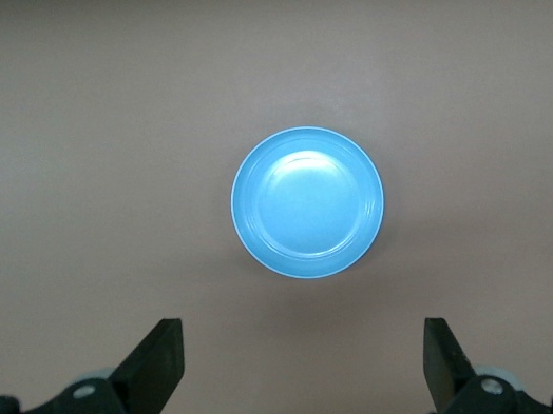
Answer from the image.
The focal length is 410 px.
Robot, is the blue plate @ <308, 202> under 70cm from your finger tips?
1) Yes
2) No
1) Yes

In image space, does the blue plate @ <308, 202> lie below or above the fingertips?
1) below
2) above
2) above

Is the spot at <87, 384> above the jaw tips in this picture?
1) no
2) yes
1) no

